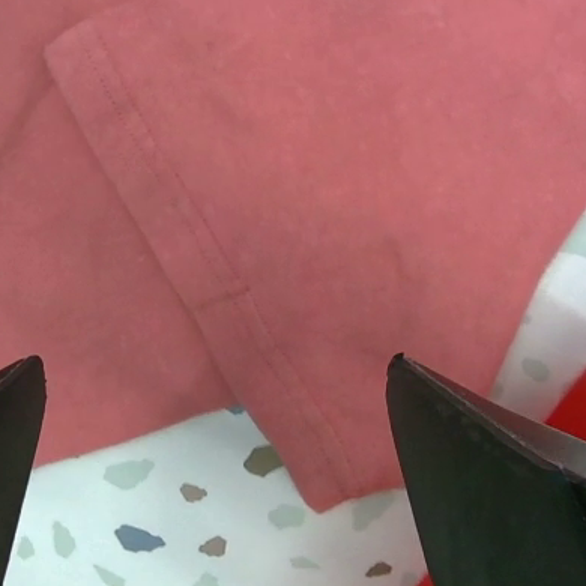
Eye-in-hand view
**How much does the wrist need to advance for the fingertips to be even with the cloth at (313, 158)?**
around 85 millimetres

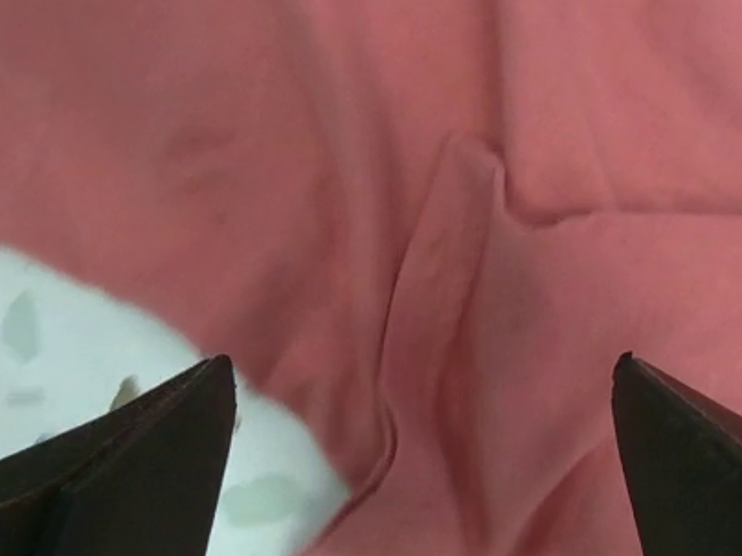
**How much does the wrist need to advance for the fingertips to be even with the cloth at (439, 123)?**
around 71 millimetres

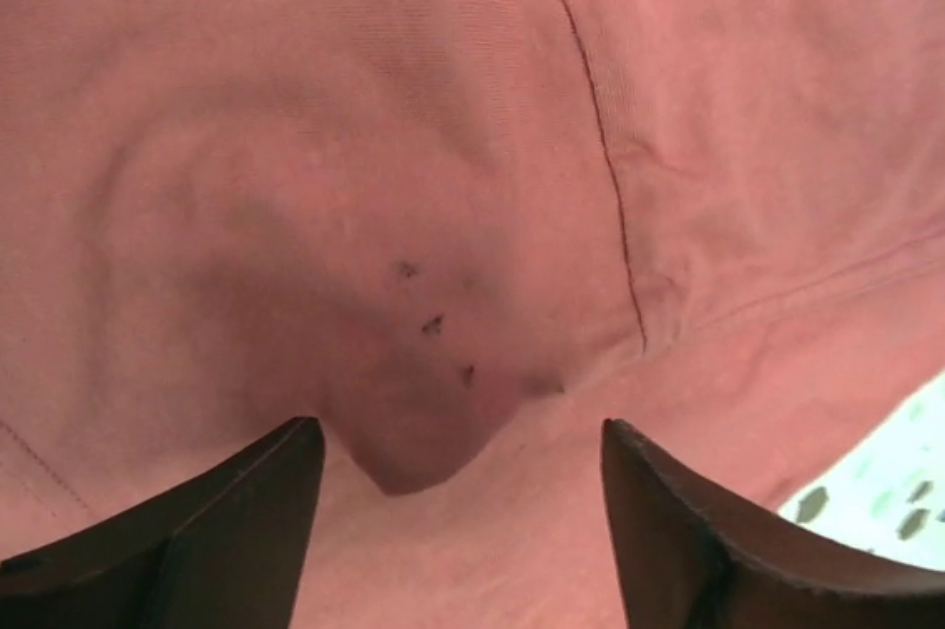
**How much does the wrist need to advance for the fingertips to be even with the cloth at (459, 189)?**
around 38 millimetres

